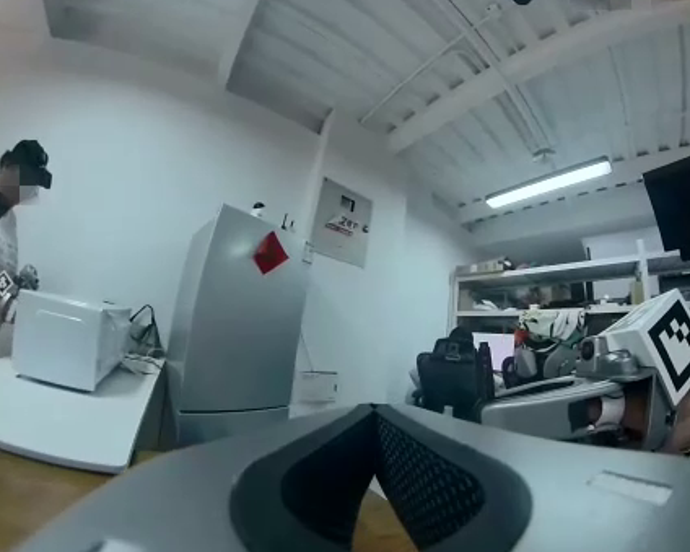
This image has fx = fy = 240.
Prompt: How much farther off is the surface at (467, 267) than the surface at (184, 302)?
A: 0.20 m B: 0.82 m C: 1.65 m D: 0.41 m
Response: C

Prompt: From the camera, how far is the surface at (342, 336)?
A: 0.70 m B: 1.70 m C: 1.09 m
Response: B

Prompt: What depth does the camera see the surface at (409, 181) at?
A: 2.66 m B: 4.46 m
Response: A

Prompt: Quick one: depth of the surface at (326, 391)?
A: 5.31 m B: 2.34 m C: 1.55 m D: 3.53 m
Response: C

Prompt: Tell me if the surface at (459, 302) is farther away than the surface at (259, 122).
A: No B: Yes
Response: B

